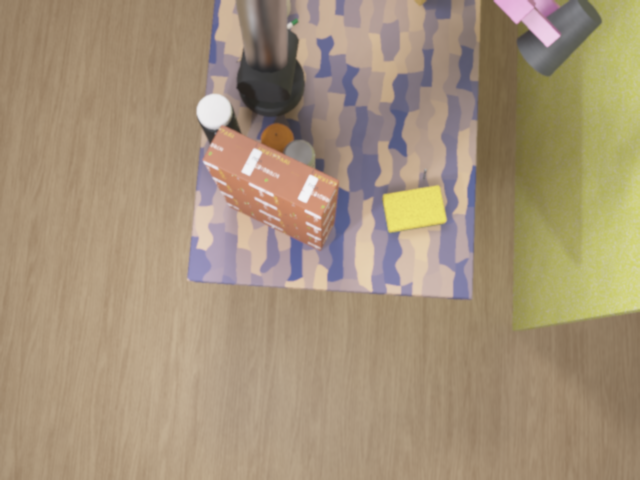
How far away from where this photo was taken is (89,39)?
2.057 metres

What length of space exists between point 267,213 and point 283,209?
10.7 cm

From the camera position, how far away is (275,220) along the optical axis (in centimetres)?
119.4

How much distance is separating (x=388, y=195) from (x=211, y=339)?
2.742 feet

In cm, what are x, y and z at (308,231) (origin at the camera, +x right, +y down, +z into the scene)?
(-1.9, -1.4, 114.4)

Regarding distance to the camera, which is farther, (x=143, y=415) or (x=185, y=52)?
(x=185, y=52)

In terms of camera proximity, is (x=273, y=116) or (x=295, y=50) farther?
(x=273, y=116)

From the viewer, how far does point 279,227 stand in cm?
124.5

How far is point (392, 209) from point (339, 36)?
358mm

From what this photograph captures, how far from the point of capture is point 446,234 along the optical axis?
4.224 feet

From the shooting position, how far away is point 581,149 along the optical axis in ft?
4.830

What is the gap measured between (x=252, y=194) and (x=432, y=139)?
418 millimetres

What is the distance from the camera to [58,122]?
79.26 inches

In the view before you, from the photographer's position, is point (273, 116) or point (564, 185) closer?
point (273, 116)

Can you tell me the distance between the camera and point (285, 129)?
127.1cm

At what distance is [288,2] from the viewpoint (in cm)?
131.5

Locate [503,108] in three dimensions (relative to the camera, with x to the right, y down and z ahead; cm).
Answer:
(52.6, -37.7, 202.3)

